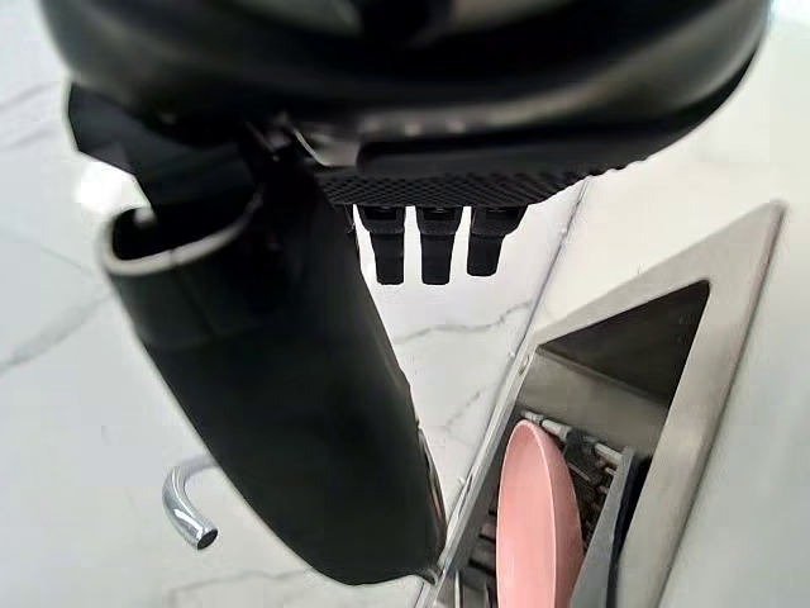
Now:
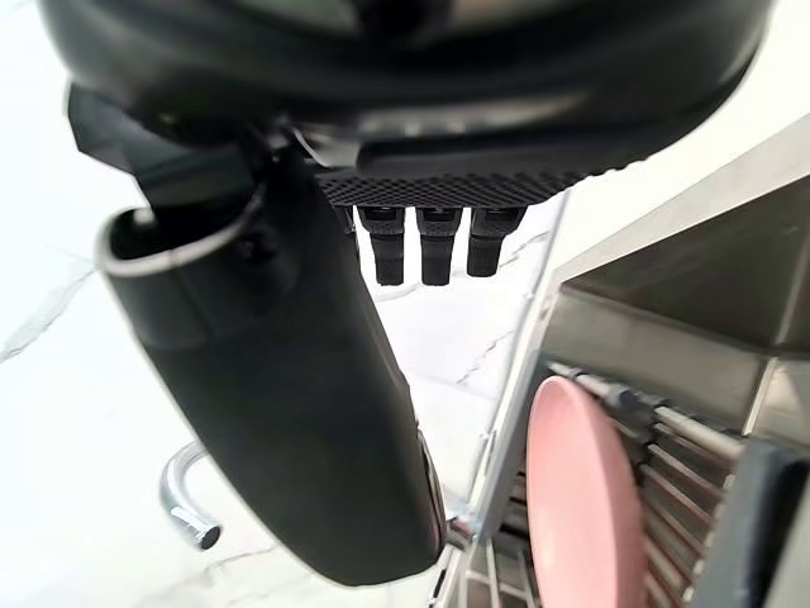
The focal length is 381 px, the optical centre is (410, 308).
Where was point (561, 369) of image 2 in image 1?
[531, 416]
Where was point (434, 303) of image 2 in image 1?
[427, 351]
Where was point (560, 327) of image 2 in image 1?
[534, 382]
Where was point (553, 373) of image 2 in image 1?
[524, 418]
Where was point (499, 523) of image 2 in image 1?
[467, 558]
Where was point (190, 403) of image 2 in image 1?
on the gripper
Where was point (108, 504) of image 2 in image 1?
[89, 515]
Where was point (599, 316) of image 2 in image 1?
[567, 375]
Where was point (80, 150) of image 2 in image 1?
on the gripper
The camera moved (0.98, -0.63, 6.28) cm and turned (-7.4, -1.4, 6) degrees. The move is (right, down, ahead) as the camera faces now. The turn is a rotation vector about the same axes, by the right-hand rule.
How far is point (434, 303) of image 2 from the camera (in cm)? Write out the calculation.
Match in image 1: (427, 351)
Lens distortion: small
Without the rotation = (427, 351) rotated by (7.4, 1.4, -6) degrees = (438, 299)
Parallax in x = 438 − 434 = 4 px, too small to triangulate
Estimated depth ≈ 54.8 cm
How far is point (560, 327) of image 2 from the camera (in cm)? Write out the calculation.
Match in image 1: (534, 382)
Lens distortion: small
Without the rotation = (534, 382) rotated by (7.4, 1.4, -6) degrees = (547, 319)
Parallax in x = 547 − 560 = -13 px
Pixels from centre = 547 − 410 = 137 px
Depth = (focal length × move right − pixels from centre × move ahead) / parallax = (381 × 0.98 − 137 × 6.28) / (-13) = (373.38 − 860.36) / (-13) = -486.98 / (-13) = 37.5 cm
